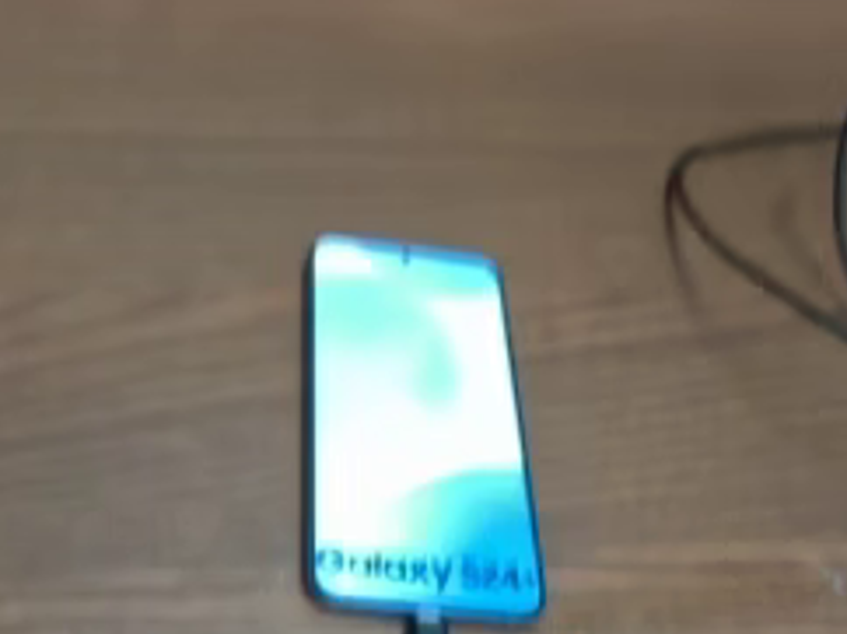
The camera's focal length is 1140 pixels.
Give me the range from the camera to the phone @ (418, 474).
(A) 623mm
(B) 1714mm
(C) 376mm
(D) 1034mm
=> (C) 376mm
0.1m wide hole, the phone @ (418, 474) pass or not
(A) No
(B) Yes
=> (B) Yes
